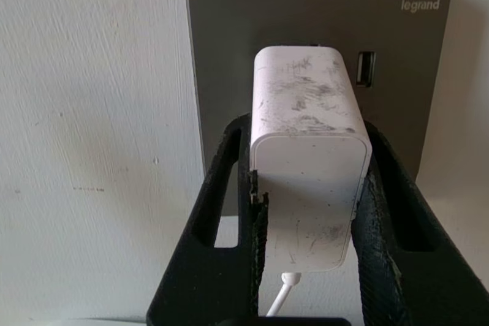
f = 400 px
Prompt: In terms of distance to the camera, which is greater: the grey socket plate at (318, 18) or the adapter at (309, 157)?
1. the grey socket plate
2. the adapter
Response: 1

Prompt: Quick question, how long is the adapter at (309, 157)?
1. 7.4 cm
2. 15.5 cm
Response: 1

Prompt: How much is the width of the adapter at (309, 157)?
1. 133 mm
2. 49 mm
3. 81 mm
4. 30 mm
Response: 4

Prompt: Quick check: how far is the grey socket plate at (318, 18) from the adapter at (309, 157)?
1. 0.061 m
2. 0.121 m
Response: 1

